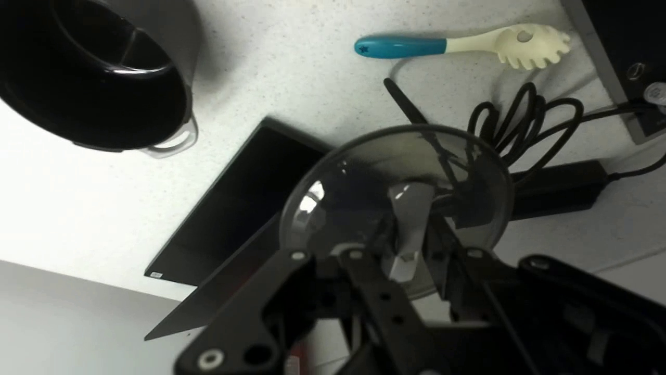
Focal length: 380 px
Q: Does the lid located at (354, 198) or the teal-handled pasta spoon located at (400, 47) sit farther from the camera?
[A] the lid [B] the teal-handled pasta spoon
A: B
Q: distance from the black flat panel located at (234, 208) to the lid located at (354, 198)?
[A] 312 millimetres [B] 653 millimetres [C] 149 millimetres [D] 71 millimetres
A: A
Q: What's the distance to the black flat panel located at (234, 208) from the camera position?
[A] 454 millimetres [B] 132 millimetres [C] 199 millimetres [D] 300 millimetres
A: A
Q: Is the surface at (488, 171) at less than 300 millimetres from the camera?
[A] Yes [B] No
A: A
